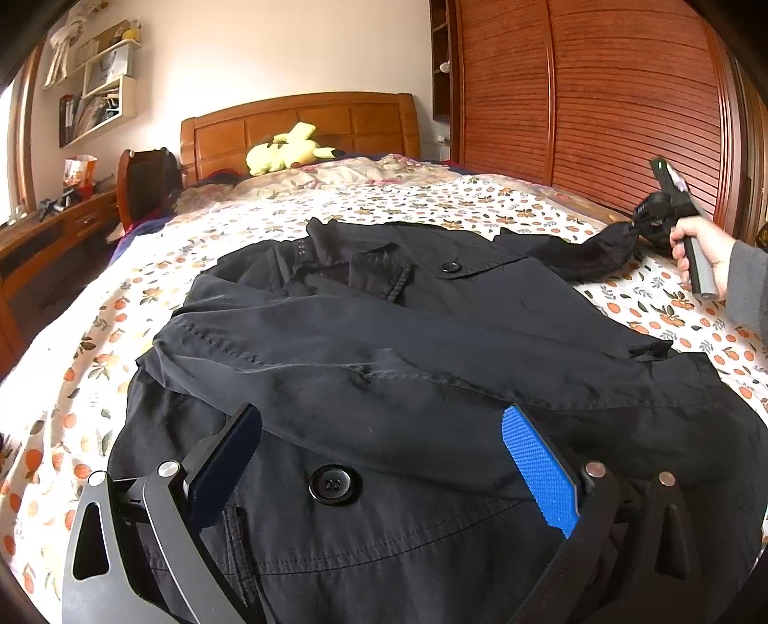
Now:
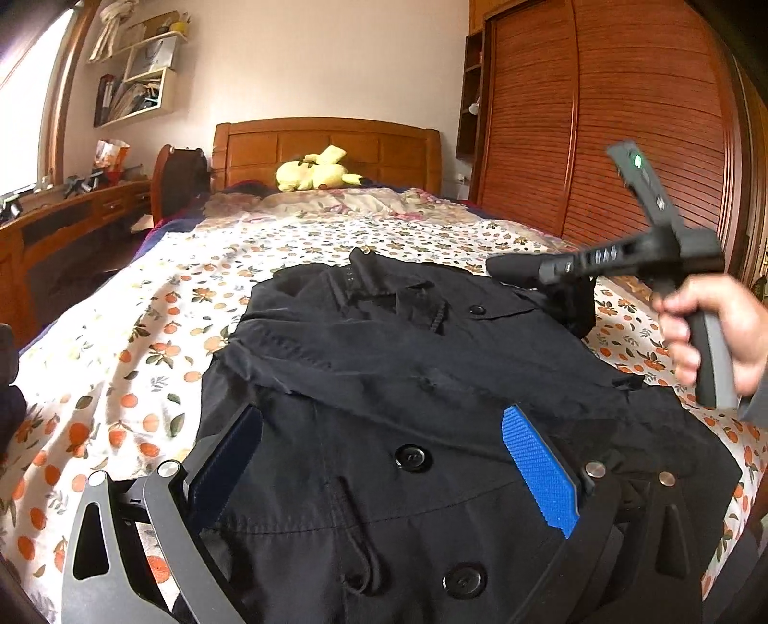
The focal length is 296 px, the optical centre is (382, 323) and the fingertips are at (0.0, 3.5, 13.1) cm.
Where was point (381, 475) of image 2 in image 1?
[289, 510]
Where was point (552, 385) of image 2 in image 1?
[548, 360]
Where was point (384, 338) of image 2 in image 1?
[323, 316]
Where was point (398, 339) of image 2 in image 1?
[340, 315]
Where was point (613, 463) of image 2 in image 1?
[626, 467]
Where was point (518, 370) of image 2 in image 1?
[500, 341]
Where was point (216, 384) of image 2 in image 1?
[135, 394]
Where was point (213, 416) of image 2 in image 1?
[125, 433]
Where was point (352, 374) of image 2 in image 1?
[275, 368]
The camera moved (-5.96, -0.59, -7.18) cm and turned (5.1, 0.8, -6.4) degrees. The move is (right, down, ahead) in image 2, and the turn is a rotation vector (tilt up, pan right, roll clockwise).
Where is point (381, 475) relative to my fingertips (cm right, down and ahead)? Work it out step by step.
In image 1: (289, 510)
Lens distortion: too large to triangulate
Estimated depth ≈ 18.8 cm
Right of the camera ≈ -0.1 cm
Down from the camera ≈ 10.6 cm
Offset = (right, down, depth) − fingertips = (-0.1, 10.6, 18.8) − (0.0, 3.5, 13.1) = (-0.1, 7.1, 5.7) cm
Would the fingertips close on that exact spot? no
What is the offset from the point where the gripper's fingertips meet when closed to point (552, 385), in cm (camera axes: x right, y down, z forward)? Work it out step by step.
In image 1: (548, 360)
Lens distortion: too large to triangulate
Estimated depth ≈ 26.8 cm
Right of the camera ≈ 17.8 cm
Down from the camera ≈ 6.5 cm
Offset = (right, down, depth) − fingertips = (17.8, 6.5, 26.8) − (0.0, 3.5, 13.1) = (17.8, 3.0, 13.7) cm
Would the fingertips close on that exact spot? no
